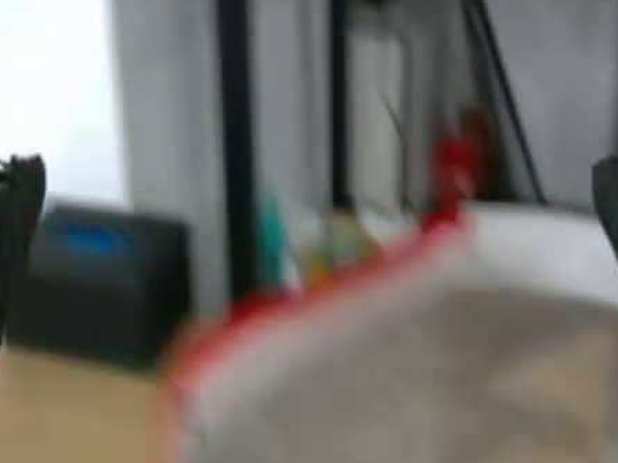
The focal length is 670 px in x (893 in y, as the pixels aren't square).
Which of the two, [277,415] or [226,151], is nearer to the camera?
[277,415]

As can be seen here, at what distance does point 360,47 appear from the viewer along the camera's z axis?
6.168 feet

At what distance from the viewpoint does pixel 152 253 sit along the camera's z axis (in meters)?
0.752

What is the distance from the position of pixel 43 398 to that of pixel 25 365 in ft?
0.196

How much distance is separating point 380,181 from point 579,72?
1.267 meters

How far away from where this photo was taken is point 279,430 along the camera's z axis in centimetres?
27.5

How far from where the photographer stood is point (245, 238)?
936 millimetres

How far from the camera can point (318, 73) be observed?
1.389m

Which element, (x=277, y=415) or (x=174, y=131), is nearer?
(x=277, y=415)

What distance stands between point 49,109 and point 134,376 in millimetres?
276

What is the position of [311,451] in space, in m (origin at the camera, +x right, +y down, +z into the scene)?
(0.001, 0.069, 0.291)

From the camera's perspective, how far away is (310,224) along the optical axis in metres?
1.231

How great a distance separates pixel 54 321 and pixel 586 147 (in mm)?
2577

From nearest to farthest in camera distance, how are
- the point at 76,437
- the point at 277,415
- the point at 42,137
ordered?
the point at 277,415 < the point at 76,437 < the point at 42,137

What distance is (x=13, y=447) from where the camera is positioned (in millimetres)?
671

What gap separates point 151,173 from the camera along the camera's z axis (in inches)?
34.16

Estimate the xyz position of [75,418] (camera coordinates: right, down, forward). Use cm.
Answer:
(-24.5, 14.6, 70.2)

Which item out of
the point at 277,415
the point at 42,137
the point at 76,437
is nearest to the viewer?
the point at 277,415

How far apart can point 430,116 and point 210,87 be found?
6.079 feet

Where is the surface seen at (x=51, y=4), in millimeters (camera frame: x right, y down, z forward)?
(-302, -200, 766)

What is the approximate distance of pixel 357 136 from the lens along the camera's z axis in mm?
1946

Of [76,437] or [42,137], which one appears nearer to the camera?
[76,437]

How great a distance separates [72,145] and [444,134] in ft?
7.186
